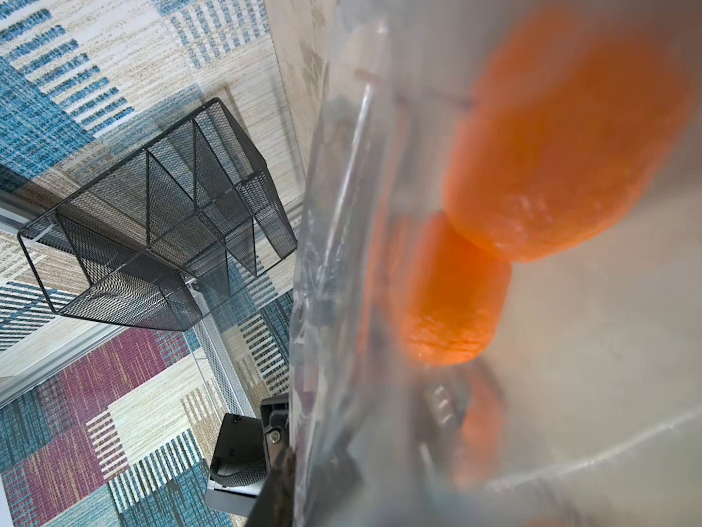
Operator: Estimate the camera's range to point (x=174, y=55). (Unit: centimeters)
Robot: 36.9
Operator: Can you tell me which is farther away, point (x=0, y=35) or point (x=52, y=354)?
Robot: point (x=52, y=354)
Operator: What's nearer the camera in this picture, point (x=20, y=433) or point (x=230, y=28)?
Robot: point (x=230, y=28)
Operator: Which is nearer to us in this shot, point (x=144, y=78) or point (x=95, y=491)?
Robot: point (x=144, y=78)
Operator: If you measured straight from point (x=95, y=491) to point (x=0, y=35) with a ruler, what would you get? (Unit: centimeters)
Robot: 83.0
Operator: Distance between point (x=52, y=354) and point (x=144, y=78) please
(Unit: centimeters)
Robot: 70.7
